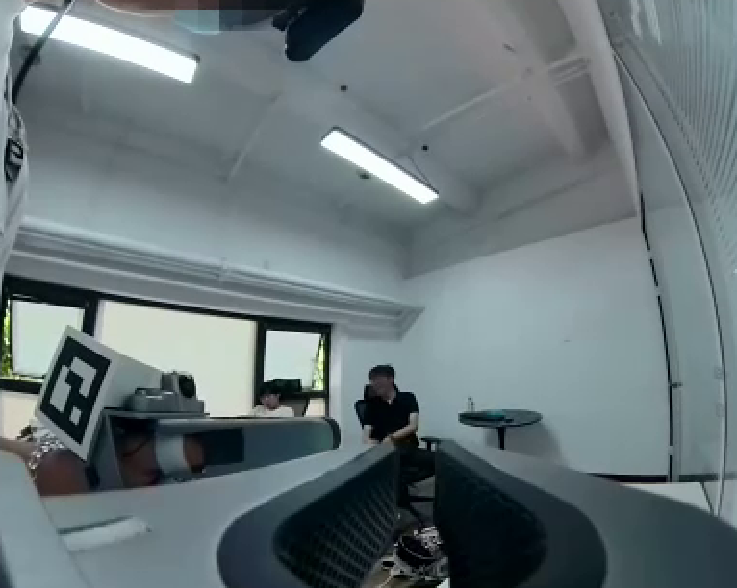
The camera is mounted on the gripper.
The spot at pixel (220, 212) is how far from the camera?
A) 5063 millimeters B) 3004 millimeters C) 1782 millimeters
B
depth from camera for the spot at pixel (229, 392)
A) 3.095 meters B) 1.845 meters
A
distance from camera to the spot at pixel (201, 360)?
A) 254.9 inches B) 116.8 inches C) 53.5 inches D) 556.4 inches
B
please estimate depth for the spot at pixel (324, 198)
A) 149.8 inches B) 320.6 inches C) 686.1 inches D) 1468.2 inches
A
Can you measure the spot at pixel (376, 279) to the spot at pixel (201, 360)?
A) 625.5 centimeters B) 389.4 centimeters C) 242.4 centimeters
C
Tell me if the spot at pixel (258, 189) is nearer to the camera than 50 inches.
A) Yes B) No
B
